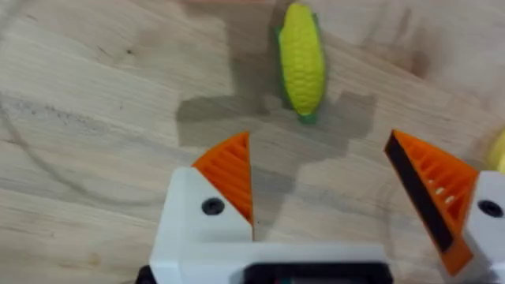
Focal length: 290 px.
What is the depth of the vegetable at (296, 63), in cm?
22.6
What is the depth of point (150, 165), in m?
0.256
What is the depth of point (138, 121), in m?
0.243
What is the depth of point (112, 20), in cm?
21.9
